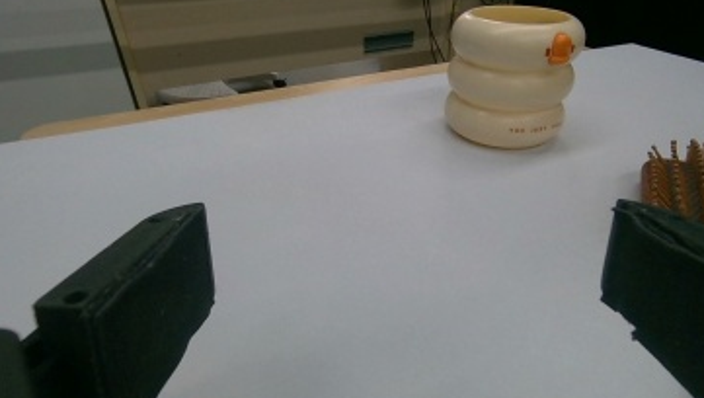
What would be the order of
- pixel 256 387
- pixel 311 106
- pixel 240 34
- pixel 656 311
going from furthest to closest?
pixel 240 34 → pixel 311 106 → pixel 256 387 → pixel 656 311

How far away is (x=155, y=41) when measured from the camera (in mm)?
1297

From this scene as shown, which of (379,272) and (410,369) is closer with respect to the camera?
(410,369)

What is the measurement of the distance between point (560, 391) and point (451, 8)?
1.676 metres

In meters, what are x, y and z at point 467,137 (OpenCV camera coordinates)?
(0.098, -0.052, 0.358)

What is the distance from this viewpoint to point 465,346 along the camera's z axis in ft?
0.630

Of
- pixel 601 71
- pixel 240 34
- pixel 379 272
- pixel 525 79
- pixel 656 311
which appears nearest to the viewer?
pixel 656 311

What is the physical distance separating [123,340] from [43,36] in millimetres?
1420

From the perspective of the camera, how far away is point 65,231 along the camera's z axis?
27.3 centimetres

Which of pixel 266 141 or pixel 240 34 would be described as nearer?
pixel 266 141

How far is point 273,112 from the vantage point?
0.429 meters

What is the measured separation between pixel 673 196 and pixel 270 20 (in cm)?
137.3

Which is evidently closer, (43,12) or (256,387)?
(256,387)

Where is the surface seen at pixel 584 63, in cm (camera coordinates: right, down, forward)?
(30.7, -17.9, 54.6)

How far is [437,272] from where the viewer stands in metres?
0.232

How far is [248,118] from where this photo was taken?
417 mm

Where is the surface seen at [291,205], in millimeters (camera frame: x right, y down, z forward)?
(-41, 5, 290)

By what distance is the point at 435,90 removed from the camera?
47.2 centimetres

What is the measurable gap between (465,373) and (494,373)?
1.2 cm

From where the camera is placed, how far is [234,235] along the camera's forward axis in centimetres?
26.4

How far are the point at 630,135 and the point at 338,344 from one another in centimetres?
33.0

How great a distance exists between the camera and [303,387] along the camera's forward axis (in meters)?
0.178

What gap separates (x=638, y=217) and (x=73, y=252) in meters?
0.283
